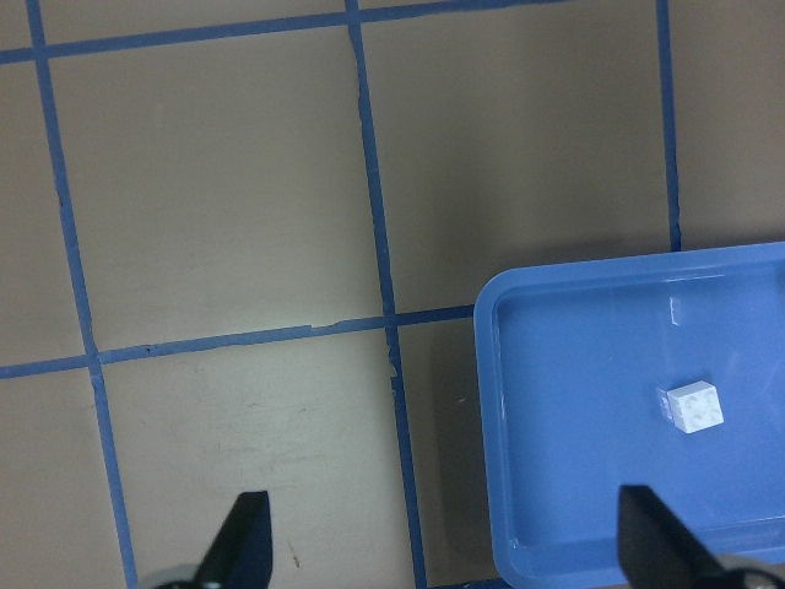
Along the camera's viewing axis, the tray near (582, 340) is 47.1 cm out.
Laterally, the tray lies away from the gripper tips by 13.9 cm to the right.
